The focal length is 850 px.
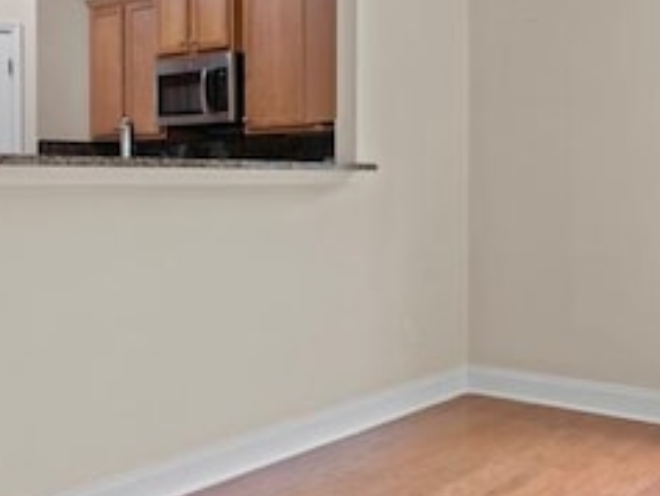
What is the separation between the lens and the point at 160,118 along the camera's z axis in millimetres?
5575

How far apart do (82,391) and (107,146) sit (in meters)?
3.88

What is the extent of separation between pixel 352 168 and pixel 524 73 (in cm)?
104

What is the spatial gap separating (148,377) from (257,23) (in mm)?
2493

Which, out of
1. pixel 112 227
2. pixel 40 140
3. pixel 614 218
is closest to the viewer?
pixel 112 227

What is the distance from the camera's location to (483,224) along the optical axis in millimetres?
4252

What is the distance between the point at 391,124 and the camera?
12.9 feet

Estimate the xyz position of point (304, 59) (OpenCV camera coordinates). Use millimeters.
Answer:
(-104, -993, 4598)

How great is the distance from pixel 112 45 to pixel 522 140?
3.45m

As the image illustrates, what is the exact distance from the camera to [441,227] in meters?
4.19

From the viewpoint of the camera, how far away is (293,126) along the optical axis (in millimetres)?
4683

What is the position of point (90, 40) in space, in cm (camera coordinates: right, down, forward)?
(-164, -150, 664)

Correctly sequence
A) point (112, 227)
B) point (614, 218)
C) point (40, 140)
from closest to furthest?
point (112, 227), point (614, 218), point (40, 140)

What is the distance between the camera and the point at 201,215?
3.29m

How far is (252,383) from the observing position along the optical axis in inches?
136

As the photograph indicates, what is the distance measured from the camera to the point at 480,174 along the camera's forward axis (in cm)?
425

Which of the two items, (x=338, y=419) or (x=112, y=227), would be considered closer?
(x=112, y=227)

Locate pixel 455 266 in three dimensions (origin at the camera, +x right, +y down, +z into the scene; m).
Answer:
(0.64, 0.09, 4.26)

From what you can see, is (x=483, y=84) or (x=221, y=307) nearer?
(x=221, y=307)

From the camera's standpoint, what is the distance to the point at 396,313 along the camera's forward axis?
13.1ft

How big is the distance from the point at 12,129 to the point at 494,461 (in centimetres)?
458

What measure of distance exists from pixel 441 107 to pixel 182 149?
2166 mm
